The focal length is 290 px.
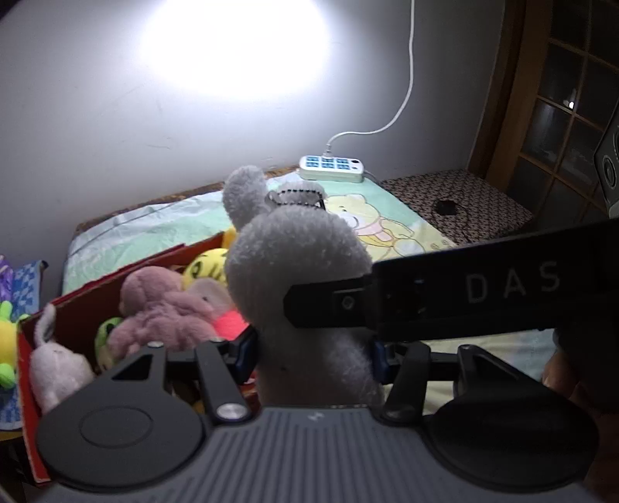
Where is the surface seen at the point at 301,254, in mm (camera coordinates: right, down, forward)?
(-7, -1, 122)

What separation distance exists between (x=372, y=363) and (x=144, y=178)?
0.688m

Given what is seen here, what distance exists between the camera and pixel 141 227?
52.2 centimetres

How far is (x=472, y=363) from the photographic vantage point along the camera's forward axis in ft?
0.265

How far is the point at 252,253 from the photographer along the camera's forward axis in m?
0.126

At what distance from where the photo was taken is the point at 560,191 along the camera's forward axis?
1070 millimetres

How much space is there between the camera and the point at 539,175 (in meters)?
1.152

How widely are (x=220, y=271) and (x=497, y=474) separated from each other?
26.3 centimetres

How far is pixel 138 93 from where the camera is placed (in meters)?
0.459

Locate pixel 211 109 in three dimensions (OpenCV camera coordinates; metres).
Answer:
(-0.256, -0.353, 0.586)

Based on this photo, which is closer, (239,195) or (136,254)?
(239,195)

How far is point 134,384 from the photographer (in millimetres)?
62

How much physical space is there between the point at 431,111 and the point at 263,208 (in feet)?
3.697

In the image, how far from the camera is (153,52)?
419mm

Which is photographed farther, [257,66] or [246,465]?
[257,66]

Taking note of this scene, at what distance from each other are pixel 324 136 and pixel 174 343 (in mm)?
763

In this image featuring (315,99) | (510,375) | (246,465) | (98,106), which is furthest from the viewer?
(315,99)

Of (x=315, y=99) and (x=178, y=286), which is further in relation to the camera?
(x=315, y=99)

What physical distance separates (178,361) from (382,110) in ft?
3.212

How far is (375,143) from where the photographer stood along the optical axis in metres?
0.948

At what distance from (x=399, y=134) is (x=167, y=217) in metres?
0.848

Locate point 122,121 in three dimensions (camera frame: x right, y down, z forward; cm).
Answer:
(-43.4, -30.0, 47.4)

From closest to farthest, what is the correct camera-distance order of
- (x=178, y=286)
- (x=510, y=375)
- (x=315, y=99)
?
(x=510, y=375) < (x=178, y=286) < (x=315, y=99)
